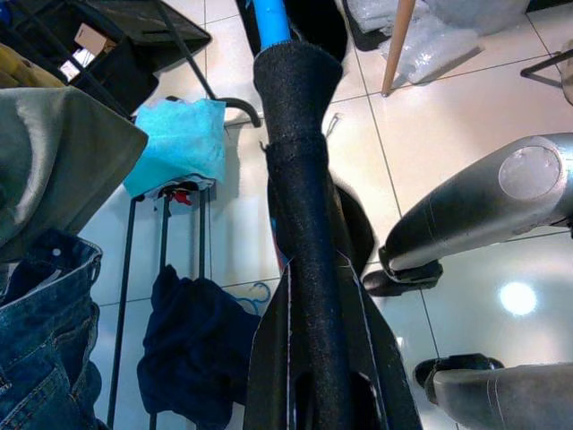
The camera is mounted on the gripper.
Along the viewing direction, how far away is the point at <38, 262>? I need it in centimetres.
35.6 centimetres.
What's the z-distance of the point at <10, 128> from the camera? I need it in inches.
12.0 inches.
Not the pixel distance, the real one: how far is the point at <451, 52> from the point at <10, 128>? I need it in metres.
1.299 metres.
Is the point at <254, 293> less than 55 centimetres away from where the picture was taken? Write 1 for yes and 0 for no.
0
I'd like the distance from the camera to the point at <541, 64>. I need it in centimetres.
113.4 centimetres.
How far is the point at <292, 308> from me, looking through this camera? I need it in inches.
3.0 inches.
